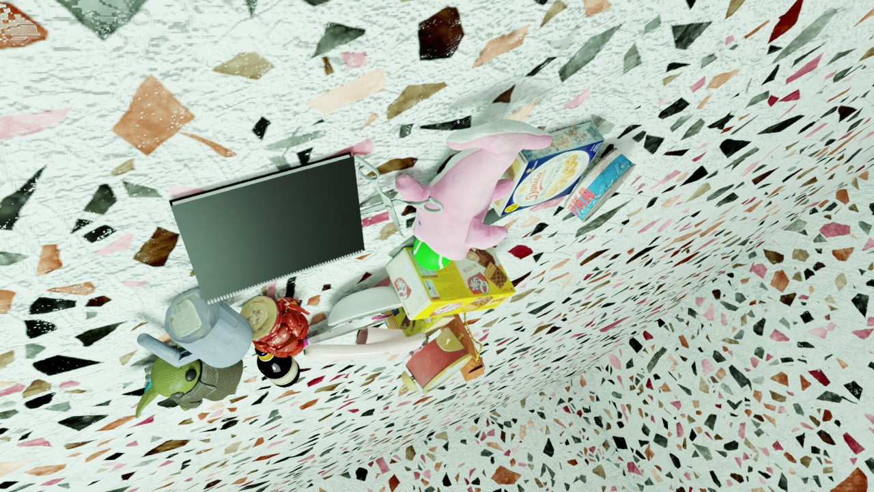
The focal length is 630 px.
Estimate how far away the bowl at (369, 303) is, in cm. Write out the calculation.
Edges: (327, 317), (399, 297)
Actual span: about 12.9 cm
Apparent span = sqrt((399 - 327)^2 + (317 - 297)^2) = 75 px
Distance from the camera = focal length * actual span / apparent span = 630 * 12.9 / 75 = 108.4 cm
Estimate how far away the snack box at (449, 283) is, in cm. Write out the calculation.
Edges: (392, 286), (503, 269)
Actual span: about 19.9 cm
Apparent span = sqrt((503 - 392)^2 + (286 - 269)^2) = 112 px
Distance from the camera = focal length * actual span / apparent span = 630 * 19.9 / 112 = 111.9 cm
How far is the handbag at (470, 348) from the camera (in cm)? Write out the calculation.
Edges: (454, 315), (480, 375)
Actual span: about 13.8 cm
Apparent span = sqrt((480 - 454)^2 + (375 - 315)^2) = 65 px
Distance from the camera = focal length * actual span / apparent span = 630 * 13.8 / 65 = 133.8 cm
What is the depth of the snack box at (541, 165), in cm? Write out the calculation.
Edges: (492, 205), (604, 137)
Actual span: about 20.1 cm
Apparent span = sqrt((604 - 492)^2 + (205 - 137)^2) = 131 px
Distance from the camera = focal length * actual span / apparent span = 630 * 20.1 / 131 = 96.7 cm
